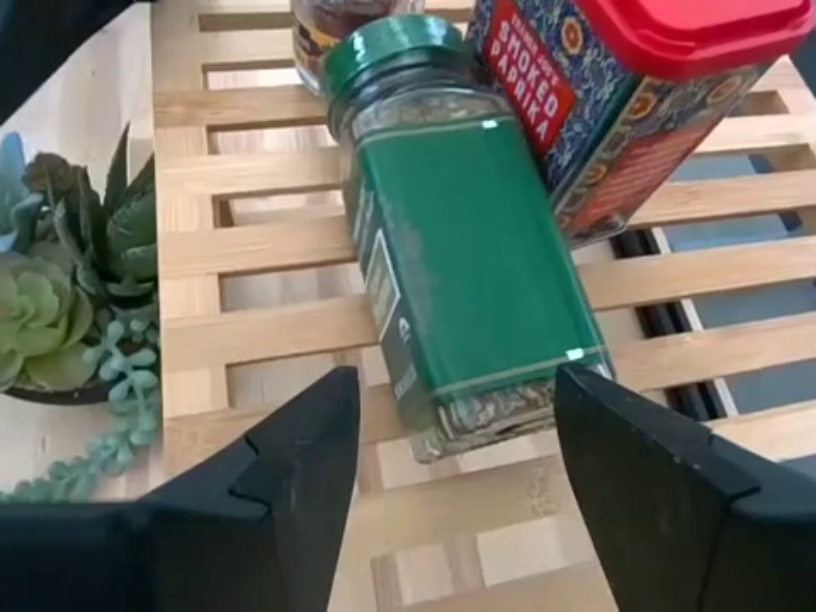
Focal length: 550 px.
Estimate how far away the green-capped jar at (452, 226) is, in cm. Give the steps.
Actual span ≈ 4.6 cm
Edges: (358, 254), (548, 198)
Span in pixels = √((548 - 358)² + (254 - 198)²) = 198 px
Distance = focal length × actual span / span in pixels = 550 × 4.6 / 198 = 12.8 cm
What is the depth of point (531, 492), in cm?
13.7
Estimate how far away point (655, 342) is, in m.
0.161
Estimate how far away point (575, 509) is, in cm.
13.7
